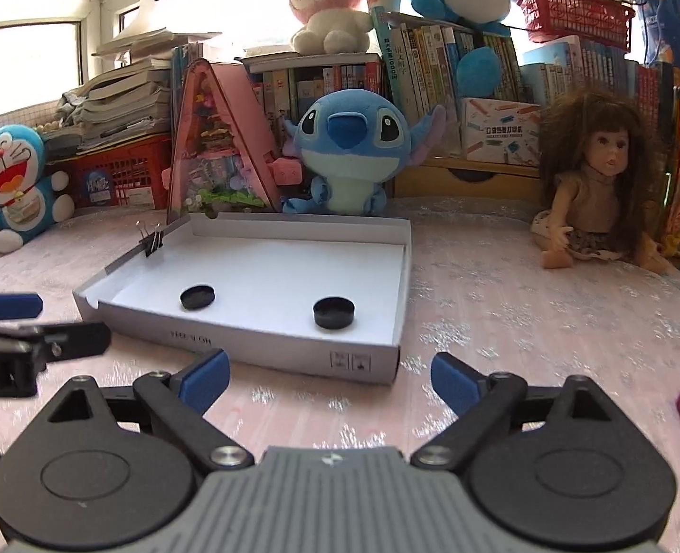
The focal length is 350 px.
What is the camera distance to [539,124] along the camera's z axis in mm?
434

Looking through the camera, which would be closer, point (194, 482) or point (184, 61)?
point (194, 482)

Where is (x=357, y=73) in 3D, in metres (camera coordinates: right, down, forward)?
(0.029, -0.309, 0.478)

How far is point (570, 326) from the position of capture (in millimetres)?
271

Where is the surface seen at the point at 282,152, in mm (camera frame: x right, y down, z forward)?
(-82, -178, 481)

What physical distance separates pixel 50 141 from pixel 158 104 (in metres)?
0.278

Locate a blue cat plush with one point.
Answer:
[14,185]

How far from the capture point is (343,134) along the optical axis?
386 mm

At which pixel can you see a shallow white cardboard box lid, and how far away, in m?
(289, 354), 0.232 m

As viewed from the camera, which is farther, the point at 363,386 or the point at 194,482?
the point at 363,386

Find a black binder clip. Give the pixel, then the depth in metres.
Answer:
(152, 244), 0.381 metres

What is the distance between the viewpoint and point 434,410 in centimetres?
21.1

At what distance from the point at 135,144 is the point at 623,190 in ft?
2.474

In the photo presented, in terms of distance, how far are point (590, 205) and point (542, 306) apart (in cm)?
19.0

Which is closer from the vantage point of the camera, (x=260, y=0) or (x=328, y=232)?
(x=328, y=232)

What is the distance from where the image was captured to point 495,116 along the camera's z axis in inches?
17.53

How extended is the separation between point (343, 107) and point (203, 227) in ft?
0.803

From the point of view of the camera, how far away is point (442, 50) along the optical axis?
0.462 meters

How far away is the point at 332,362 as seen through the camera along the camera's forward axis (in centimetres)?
22.8

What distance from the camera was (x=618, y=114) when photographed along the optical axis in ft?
0.977
